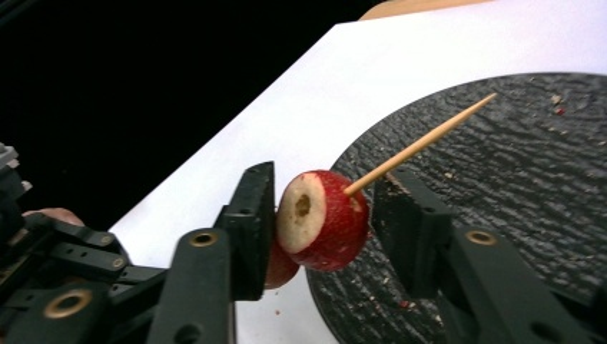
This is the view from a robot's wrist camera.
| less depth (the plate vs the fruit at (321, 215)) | The fruit. |
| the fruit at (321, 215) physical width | 0.03m. |
